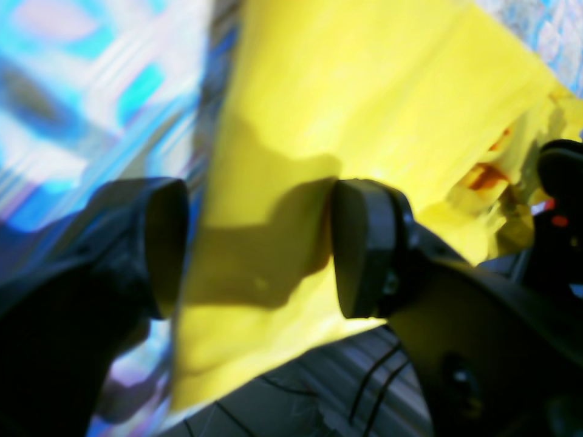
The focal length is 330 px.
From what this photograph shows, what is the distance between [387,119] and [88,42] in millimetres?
100

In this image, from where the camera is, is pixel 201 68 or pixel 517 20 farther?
pixel 517 20

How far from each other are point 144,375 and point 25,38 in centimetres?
10.8

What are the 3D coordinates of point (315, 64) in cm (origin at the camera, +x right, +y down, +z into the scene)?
(0.7, -4.5, 9.7)

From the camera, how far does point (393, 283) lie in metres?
0.087

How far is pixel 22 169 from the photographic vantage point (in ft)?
0.244

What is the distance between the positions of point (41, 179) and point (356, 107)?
0.095 metres

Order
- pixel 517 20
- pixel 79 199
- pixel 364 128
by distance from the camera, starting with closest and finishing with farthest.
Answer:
pixel 79 199
pixel 364 128
pixel 517 20

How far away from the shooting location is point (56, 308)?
0.060 metres

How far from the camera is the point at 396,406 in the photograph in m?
0.232

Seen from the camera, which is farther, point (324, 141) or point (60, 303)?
point (324, 141)

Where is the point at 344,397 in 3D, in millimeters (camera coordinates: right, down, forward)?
(40, 138, 254)

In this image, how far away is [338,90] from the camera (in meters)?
0.106

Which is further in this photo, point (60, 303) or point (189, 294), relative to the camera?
point (189, 294)

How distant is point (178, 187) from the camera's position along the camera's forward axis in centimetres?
9.5

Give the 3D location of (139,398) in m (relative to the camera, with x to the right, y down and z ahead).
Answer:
(-0.057, 0.068, 0.119)

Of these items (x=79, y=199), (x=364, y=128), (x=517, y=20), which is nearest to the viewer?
(x=79, y=199)

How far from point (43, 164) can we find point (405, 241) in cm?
9.0

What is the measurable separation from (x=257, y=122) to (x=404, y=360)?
234 mm

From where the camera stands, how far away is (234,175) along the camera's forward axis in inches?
3.87

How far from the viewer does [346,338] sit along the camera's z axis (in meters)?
0.270

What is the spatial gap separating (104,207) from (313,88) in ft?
0.229

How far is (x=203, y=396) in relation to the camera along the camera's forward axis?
121 millimetres
